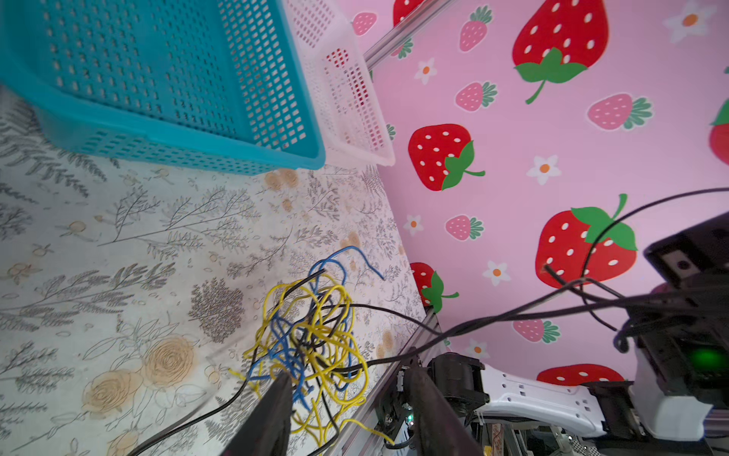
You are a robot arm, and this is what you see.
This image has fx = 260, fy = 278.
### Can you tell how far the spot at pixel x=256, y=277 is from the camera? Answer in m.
Looks like 0.320m.

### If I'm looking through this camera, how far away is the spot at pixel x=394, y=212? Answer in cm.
80.3cm or so.

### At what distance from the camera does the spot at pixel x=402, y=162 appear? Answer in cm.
It's about 77.2cm away.

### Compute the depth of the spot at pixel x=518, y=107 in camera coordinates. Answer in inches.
Close to 23.8in.

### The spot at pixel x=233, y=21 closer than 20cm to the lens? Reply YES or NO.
NO.

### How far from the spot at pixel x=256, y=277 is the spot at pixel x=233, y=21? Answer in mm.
Roughly 348mm in a straight line.

